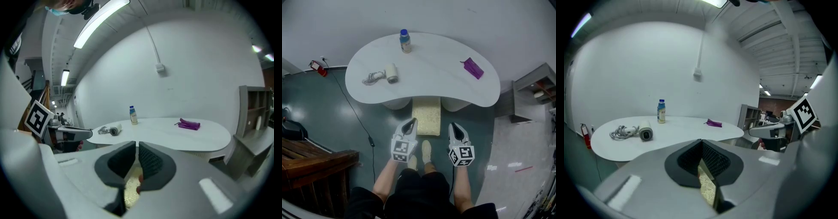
Q1. From the camera, how far is the surface at column 743, row 82? (in m)
A1. 1.190 m

Q2. Compared to the surface at column 654, row 144, how much farther from the lens is the surface at column 747, row 71? (in m)
A2. 0.990 m

Q3. Of the surface at column 688, row 93 and the surface at column 741, row 95, which is a longer way from the camera?
A3. the surface at column 741, row 95

Q4. How far from the surface at column 747, row 71 is the surface at column 719, row 81? (in m)
A4. 0.980 m

